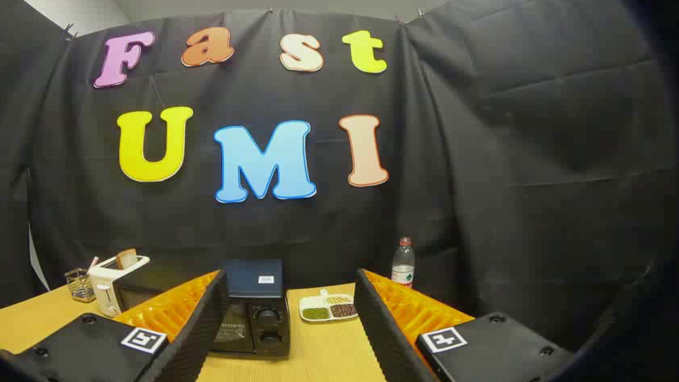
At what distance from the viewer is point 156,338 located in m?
0.059

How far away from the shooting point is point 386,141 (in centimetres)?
103.1

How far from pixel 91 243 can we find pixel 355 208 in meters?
1.053

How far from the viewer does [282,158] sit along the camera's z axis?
0.910 metres

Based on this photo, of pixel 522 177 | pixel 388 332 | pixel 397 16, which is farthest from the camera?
pixel 397 16

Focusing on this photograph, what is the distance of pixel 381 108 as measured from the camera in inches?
41.02

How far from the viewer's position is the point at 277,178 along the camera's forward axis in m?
0.902

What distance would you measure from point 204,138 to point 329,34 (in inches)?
31.26

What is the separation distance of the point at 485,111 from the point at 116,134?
134.6 cm

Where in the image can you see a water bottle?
(404,263)

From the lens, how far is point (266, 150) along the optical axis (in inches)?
35.28

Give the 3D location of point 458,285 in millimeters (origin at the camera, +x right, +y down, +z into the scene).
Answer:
(442, 396, 836)

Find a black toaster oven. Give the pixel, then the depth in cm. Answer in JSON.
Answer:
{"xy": [250, 314], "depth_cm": 38.3}

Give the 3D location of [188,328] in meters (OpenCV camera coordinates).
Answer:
(-0.054, 0.062, 0.075)

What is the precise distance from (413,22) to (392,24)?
12.9 centimetres

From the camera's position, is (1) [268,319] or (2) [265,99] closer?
(1) [268,319]

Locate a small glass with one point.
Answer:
[80, 283]

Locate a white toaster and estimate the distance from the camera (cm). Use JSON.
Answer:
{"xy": [114, 283], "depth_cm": 33.1}

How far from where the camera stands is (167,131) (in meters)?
0.793

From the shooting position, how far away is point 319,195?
940 millimetres
